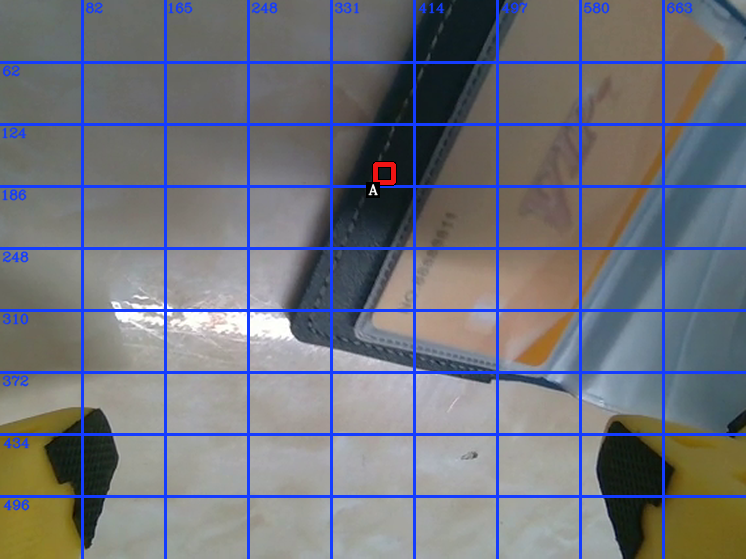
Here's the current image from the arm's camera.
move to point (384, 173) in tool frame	Right 0.2 inches; up 1.5 inches; forward 1.4 inches
